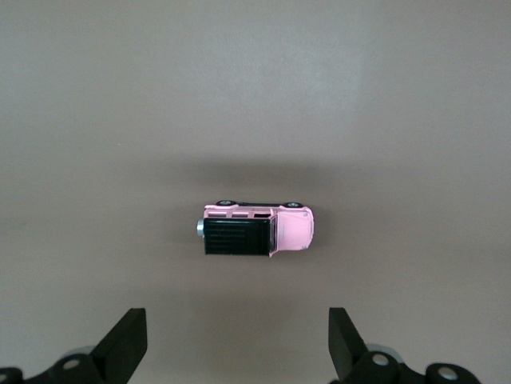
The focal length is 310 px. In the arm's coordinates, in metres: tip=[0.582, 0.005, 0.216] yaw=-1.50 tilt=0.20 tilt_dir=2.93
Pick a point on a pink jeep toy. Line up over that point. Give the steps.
Pink jeep toy: pixel (233, 228)
Going straight down, the gripper lands at: (257, 207)
Error right in the picture ≈ -0.024 m
Error up in the picture ≈ -0.015 m
Picture right, in the arm's axes = (cos(yaw), sin(yaw)) = (cos(-1.50), sin(-1.50)) = (0.071, -0.997)
Picture up, in the arm's axes = (-sin(yaw), cos(yaw)) = (0.997, 0.071)
Move = error right × picture right + error up × picture up = -0.024 × (0.071, -0.997) + (-0.015) × (0.997, 0.071) = (-0.017, 0.023) m
New position = tip + move = (0.582, 0.005) + (-0.017, 0.023) = (0.565, 0.028) m
Length of the move = √((-0.017)² + 0.023²) = 0.029 m
Already lined up (within 0.02 m)? 0.029 ≥ 0.02, so no
